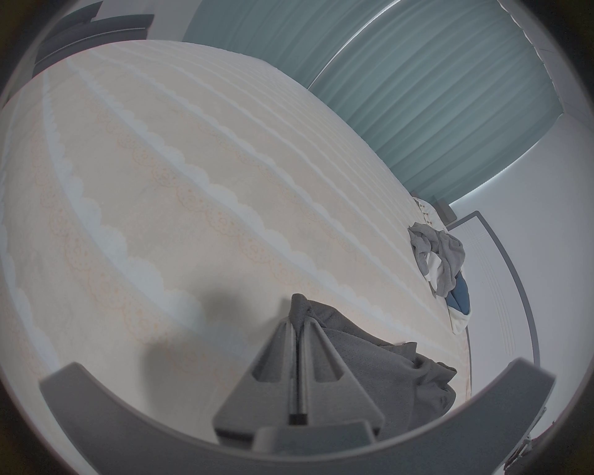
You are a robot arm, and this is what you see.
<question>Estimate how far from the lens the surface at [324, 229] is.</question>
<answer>I'd say 17 cm.</answer>
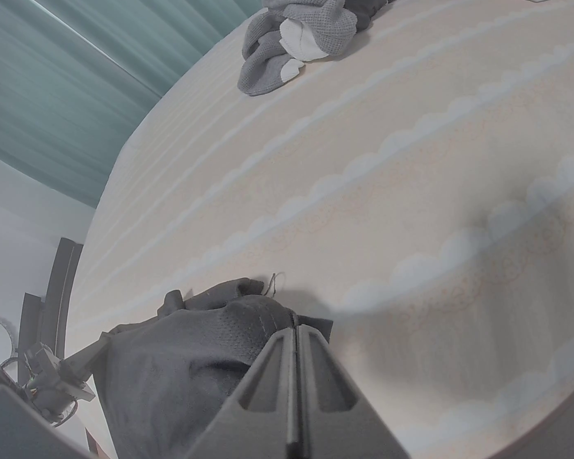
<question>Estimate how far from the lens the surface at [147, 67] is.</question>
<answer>I'd say 99 cm.</answer>
